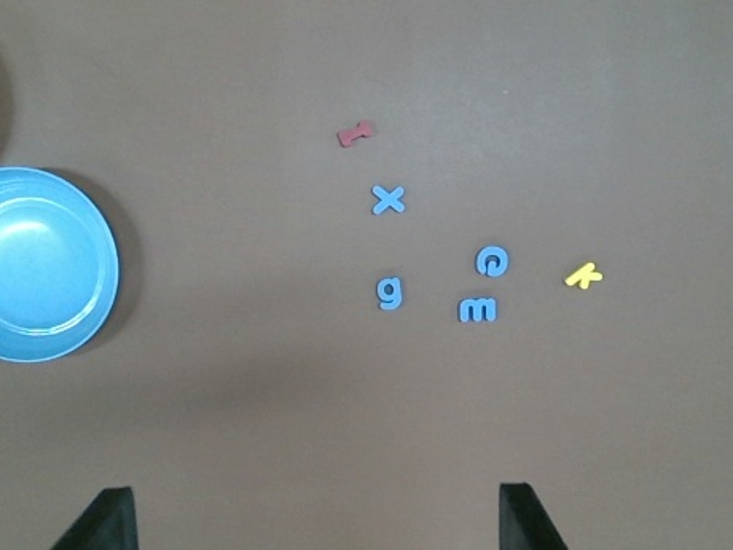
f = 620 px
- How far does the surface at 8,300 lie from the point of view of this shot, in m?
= 0.630
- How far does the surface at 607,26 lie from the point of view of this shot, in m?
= 0.604
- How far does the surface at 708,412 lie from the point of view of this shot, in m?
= 0.661
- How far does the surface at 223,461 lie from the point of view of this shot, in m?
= 0.665
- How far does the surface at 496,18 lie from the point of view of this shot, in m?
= 0.602
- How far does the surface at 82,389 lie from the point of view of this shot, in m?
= 0.652
